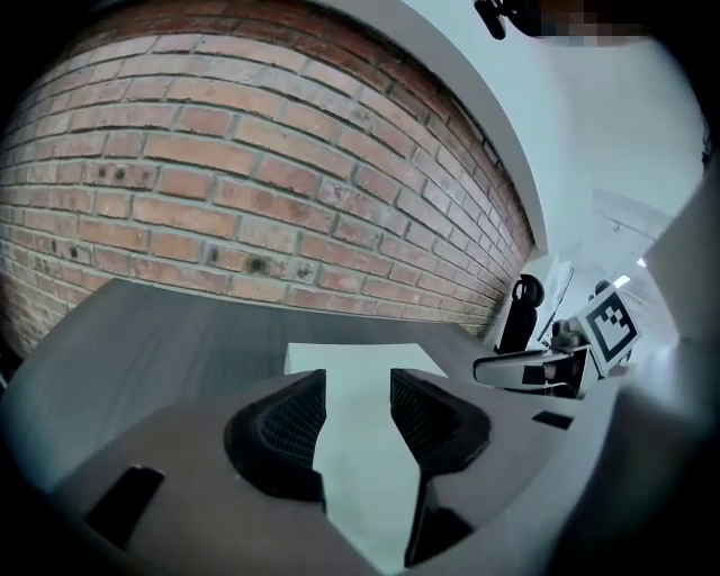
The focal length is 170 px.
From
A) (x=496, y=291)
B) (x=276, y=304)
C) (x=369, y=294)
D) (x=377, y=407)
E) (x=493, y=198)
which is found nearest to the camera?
(x=377, y=407)

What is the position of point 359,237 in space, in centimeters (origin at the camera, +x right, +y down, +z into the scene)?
(-0.3, -11.1, 37.7)

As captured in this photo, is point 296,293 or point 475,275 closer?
point 296,293

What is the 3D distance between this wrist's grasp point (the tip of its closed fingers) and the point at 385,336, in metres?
0.337

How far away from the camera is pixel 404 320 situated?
56.9cm

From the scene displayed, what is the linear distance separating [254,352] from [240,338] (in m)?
0.040

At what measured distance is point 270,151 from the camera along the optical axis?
0.762 ft

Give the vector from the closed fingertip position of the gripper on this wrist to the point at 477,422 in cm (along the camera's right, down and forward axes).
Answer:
(3.0, -0.9, -7.0)

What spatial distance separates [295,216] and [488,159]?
67.7 cm

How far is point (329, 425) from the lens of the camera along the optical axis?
0.131 m

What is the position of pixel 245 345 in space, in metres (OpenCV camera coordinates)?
(-0.187, 0.097, 0.238)

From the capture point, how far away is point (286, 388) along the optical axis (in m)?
0.069

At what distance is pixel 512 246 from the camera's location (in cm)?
74.6

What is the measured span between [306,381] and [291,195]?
0.317m

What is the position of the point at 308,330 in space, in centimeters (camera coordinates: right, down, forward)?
(-10.9, 9.1, 34.1)

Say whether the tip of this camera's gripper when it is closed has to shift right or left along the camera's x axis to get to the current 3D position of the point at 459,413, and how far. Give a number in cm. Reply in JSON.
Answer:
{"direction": "right", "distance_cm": 2.7}

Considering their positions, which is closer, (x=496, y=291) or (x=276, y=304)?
(x=276, y=304)

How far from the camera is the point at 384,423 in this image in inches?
5.95

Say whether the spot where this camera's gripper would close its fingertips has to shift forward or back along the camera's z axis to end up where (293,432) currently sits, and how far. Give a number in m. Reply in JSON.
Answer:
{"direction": "back", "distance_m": 0.046}

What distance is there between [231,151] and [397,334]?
22.10 inches

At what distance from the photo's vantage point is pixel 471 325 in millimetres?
867

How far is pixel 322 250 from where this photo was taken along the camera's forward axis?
0.354 meters

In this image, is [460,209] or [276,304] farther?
[460,209]

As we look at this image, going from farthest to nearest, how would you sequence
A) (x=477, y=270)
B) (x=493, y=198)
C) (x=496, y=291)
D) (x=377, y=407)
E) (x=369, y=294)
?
(x=496, y=291) > (x=477, y=270) > (x=493, y=198) > (x=369, y=294) > (x=377, y=407)

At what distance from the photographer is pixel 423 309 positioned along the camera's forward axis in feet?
1.947

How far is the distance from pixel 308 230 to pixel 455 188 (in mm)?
440

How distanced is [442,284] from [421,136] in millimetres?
467
